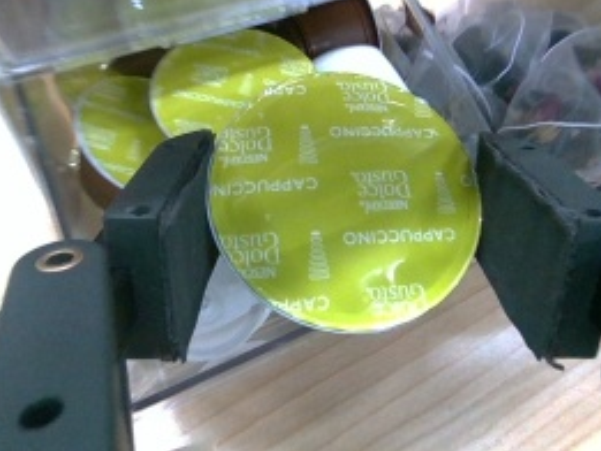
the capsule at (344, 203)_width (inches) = 2.1
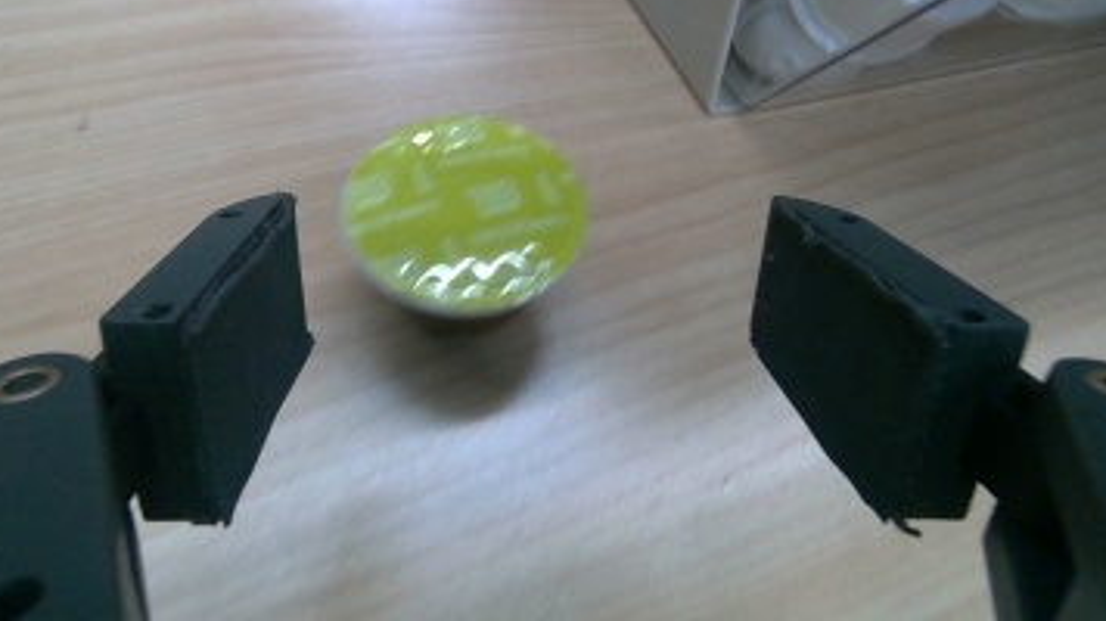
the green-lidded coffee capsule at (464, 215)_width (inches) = 2.1
